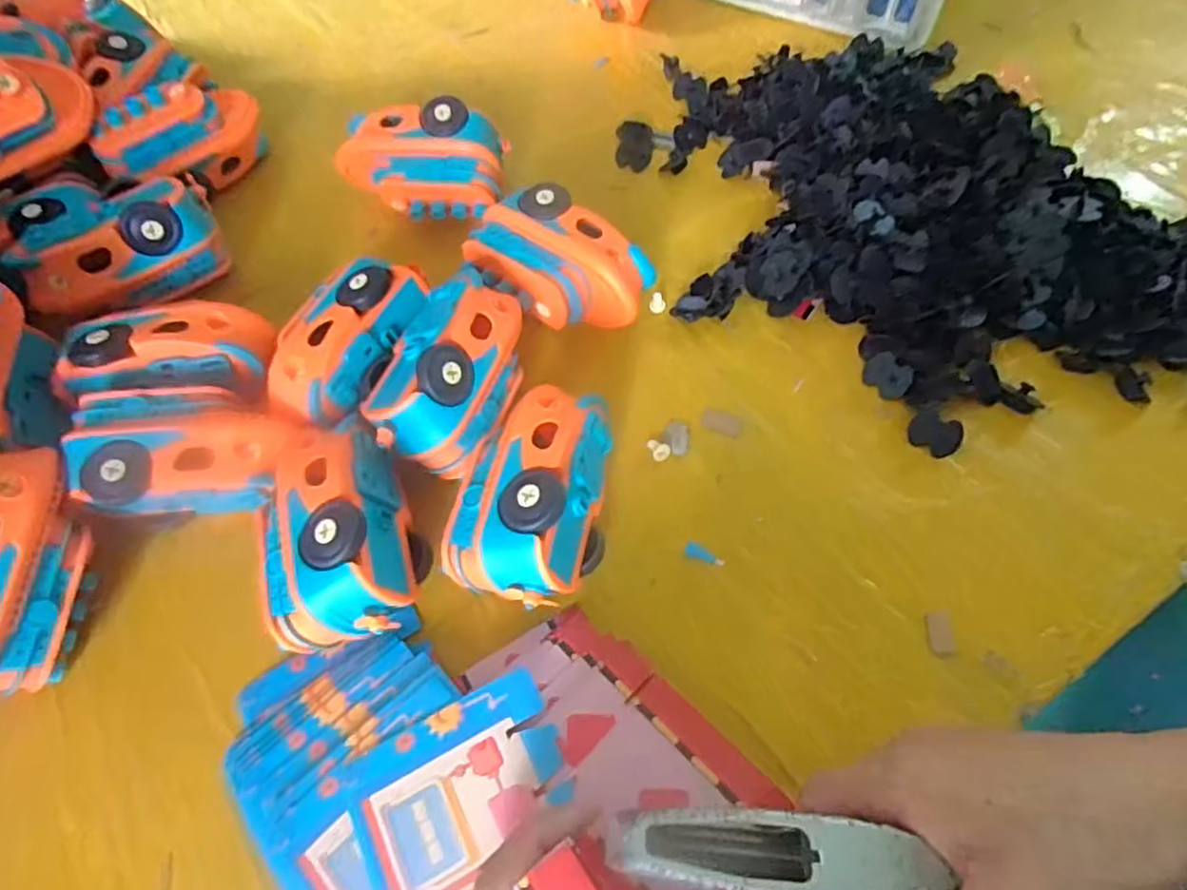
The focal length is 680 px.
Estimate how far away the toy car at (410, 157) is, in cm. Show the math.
Opposite edges: (334, 157), (504, 157)
Actual size ≈ 14.0 cm
Apparent size = 504 - 334 = 170 px
Depth = focal length · actual size / apparent size = 680 · 14.0 / 170 = 56.0 cm
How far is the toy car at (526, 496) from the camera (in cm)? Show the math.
Opposite edges: (567, 392), (503, 599)
Actual size ≈ 13.1 cm
Apparent size = √((567 - 503)² + (599 - 392)²) = 217 px
Depth = focal length · actual size / apparent size = 680 · 13.1 / 217 = 41.1 cm
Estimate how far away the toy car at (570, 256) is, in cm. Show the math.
Opposite edges: (491, 205), (634, 322)
Actual size ≈ 13.7 cm
Apparent size = √((634 - 491)² + (322 - 205)²) = 185 px
Depth = focal length · actual size / apparent size = 680 · 13.7 / 185 = 50.4 cm
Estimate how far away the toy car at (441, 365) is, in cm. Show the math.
Opposite edges: (505, 291), (408, 459)
Actual size ≈ 12.9 cm
Apparent size = √((505 - 408)² + (459 - 291)²) = 194 px
Depth = focal length · actual size / apparent size = 680 · 12.9 / 194 = 45.2 cm
